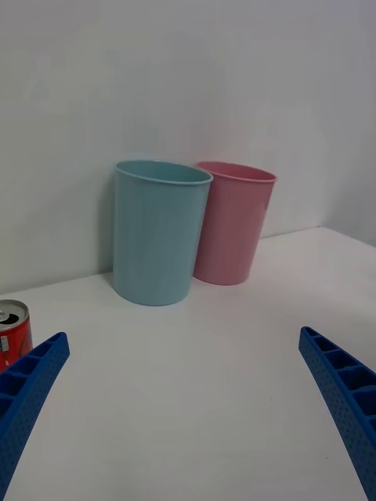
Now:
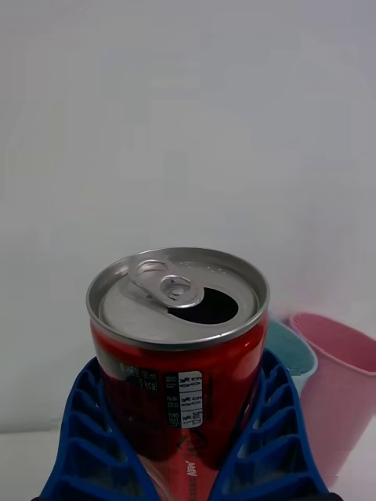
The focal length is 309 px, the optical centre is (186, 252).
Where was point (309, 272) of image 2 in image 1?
[205, 122]
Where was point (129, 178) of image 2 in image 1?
[24, 40]
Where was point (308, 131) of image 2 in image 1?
out of view
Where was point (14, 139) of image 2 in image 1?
out of view
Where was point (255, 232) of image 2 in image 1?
[151, 87]
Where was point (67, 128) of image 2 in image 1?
out of view
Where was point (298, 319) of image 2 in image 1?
[204, 165]
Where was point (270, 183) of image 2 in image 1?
[154, 38]
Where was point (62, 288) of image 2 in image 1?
out of view
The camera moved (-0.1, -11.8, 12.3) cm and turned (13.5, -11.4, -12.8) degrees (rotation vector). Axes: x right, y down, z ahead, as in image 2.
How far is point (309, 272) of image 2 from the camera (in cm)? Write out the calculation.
Match in image 1: (205, 122)
Lens distortion: small
Without the rotation = (205, 122) rotated by (-13.5, 11.4, 12.8) degrees = (285, 211)
Disparity in y = 211 − 272 = -61 px
Pixels from centre = 211 − 252 = -41 px
Depth = (focal length × move down − pixels from centre × move ahead) ÷ disparity = (309 × (-11.8) − (-41) × 12.3) ÷ (-61) = (-3646.2 − (-504.3)) ÷ (-61) = -3141.9 ÷ (-61) = 51.5 cm
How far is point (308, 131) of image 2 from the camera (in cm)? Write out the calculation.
Match in image 1: out of view, so can't triangulate
Estimated depth ≈ 42.3 cm
